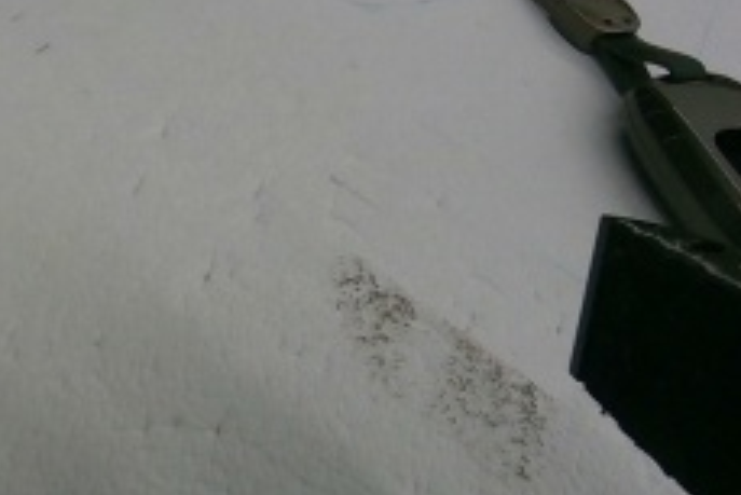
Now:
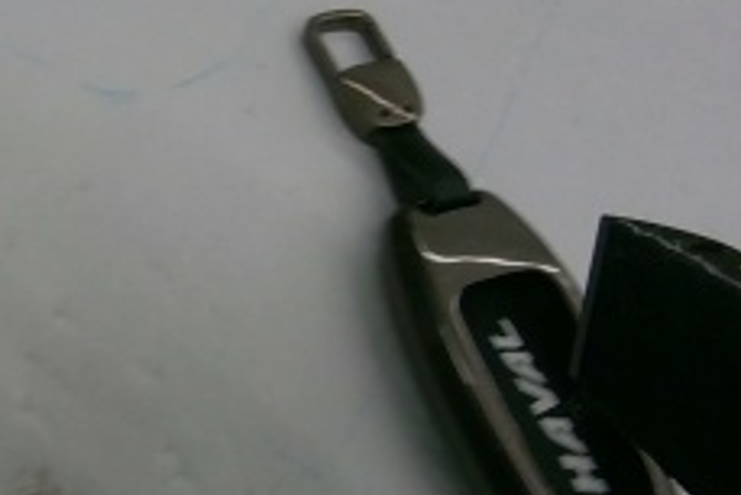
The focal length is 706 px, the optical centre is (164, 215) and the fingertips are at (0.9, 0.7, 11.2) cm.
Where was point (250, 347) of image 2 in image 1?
[517, 189]
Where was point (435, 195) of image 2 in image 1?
[673, 70]
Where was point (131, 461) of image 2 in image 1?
[431, 261]
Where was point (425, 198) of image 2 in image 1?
[664, 73]
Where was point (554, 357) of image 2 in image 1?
out of view
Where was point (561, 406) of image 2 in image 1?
out of view
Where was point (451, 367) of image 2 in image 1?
[717, 190]
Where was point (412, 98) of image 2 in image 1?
[627, 14]
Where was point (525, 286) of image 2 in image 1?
out of view
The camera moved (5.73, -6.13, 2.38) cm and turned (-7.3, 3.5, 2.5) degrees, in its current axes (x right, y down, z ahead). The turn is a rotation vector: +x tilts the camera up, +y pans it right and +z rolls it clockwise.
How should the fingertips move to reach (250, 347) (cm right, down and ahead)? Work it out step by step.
In image 1: (517, 189)
Lens distortion: small
Corrected for the turn = (517, 189) rotated by (7.3, -3.5, -2.5) degrees = (466, 86)
Shift in y = 86 - 347 = -261 px
Pixels from centre = 86 - 215 = -129 px
Depth = (focal length * move down - pixels from centre * move ahead) / shift = (706 * (-6.13) - (-129) * 2.38) / (-261) = (-4327.78 - (-307.02)) / (-261) = -4020.76 / (-261) = 15.4 cm
Right of the camera = (x - centre x) * depth / focal length = (250 - 164) * 15.4 / 706 = 1.9 cm
Down from the camera = (y - centre y) * depth / focal length = (347 - 215) * 15.4 / 706 = 2.9 cm
Offset = (right, down, depth) - fingertips = (1.9, 2.9, 15.4) - (0.9, 0.7, 11.2) = (1.0, 2.2, 4.2) cm
Is that point where the fingertips would close? no
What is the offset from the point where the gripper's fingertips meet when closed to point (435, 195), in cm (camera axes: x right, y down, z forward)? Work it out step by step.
In image 1: (673, 70)
Lens distortion: small
Corrected for the turn = (673, 70) rotated by (7.3, -3.5, -2.5) degrees = (618, -40)
Shift in y = -40 - 195 = -235 px
Pixels from centre = -40 - 215 = -255 px
Depth = (focal length * move down - pixels from centre * move ahead) / shift = (706 * (-6.13) - (-255) * 2.38) / (-235) = (-4327.78 - (-606.9)) / (-235) = -3720.88 / (-235) = 15.8 cm
Right of the camera = (x - centre x) * depth / focal length = (435 - 164) * 15.8 / 706 = 6.1 cm
Down from the camera = (y - centre y) * depth / focal length = (195 - 215) * 15.8 / 706 = -0.4 cm
Offset = (right, down, depth) - fingertips = (6.1, -0.4, 15.8) - (0.9, 0.7, 11.2) = (5.2, -1.1, 4.6) cm
Is that point where the fingertips would close? no
